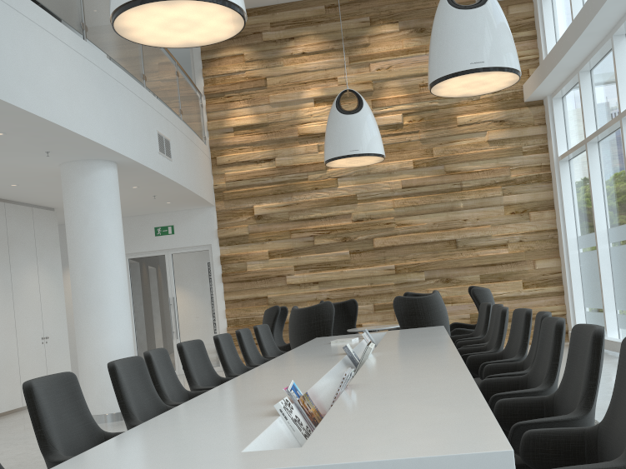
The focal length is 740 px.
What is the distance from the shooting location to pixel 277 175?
45.2 ft

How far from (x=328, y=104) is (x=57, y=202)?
506 centimetres

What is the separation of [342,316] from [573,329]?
27.9 feet

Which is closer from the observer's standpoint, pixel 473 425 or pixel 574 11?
pixel 473 425

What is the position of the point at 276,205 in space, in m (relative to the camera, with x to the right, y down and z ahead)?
(-0.67, -0.53, 13.75)

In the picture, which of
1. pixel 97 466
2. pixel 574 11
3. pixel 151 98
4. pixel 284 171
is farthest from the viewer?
pixel 284 171

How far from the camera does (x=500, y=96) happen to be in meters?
13.2

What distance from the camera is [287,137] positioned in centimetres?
1381

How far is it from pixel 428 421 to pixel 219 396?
168cm

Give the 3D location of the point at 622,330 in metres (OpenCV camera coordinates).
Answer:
(4.56, 1.41, 10.63)

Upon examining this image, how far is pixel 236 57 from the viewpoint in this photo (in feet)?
46.4

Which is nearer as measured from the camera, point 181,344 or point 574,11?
point 181,344

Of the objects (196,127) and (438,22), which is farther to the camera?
(196,127)

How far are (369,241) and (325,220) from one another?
35.6 inches

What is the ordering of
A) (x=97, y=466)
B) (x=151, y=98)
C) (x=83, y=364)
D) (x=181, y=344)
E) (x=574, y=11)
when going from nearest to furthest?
1. (x=97, y=466)
2. (x=181, y=344)
3. (x=83, y=364)
4. (x=151, y=98)
5. (x=574, y=11)

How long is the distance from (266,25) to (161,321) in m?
5.89

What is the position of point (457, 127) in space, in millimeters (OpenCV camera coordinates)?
(2586, -1922, 13262)

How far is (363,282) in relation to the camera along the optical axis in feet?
44.0

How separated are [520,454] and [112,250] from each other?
6.94 metres

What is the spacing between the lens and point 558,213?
12657mm

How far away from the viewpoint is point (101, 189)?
893 cm

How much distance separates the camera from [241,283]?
45.4 feet

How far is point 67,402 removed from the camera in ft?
12.0
